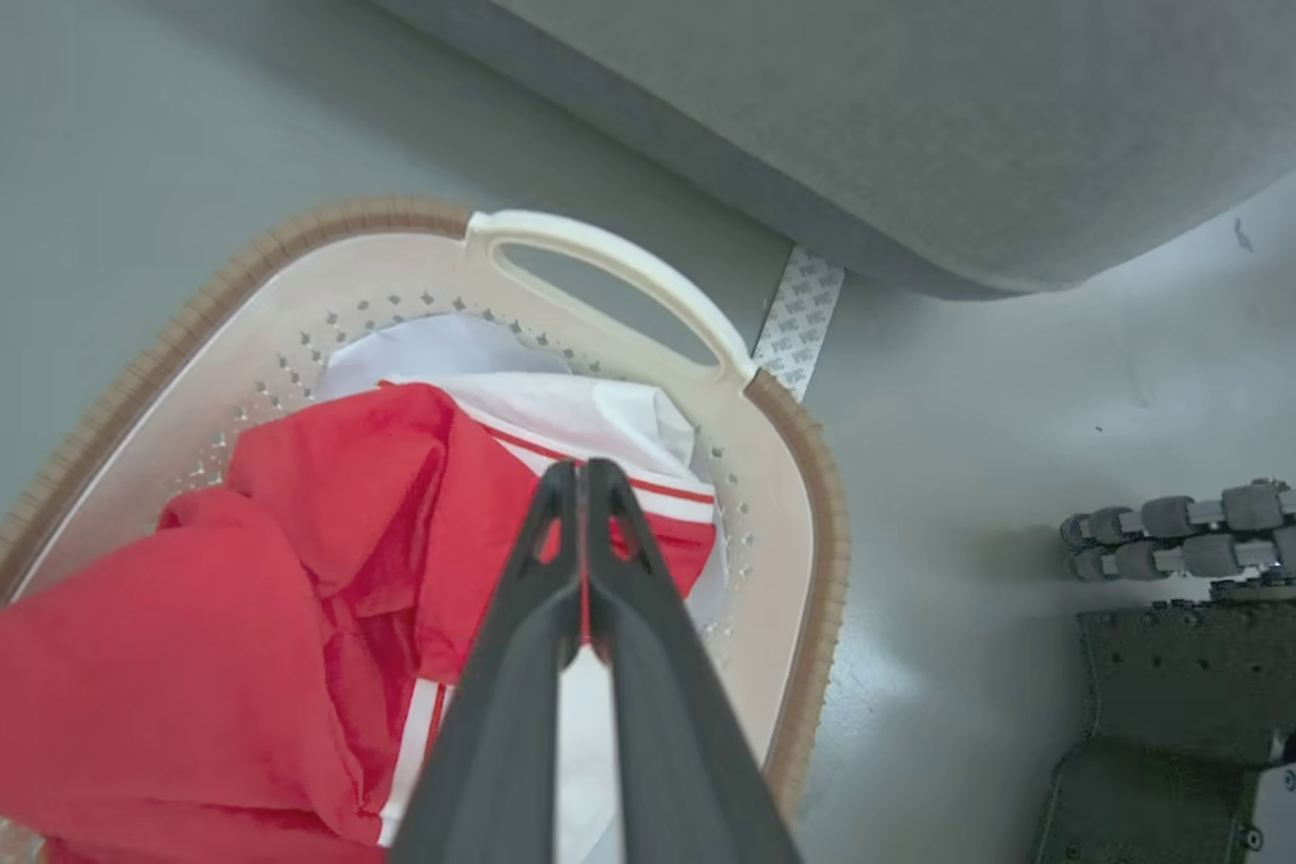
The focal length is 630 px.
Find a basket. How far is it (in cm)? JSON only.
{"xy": [594, 239], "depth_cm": 20.3}
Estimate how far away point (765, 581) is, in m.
0.238
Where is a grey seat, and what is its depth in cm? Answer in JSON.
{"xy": [904, 93], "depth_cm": 24.0}
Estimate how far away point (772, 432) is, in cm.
22.9
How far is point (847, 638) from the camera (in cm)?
37.3
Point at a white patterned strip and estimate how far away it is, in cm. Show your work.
Position in the image: (799, 323)
Edges: (767, 312), (825, 333)
Span in the image = √((825 - 767)² + (333 - 312)²) = 62 px
Real span ≈ 4.2 cm
Depth = focal length × real span / span in the image = 630 × 4.2 / 62 = 42.7 cm
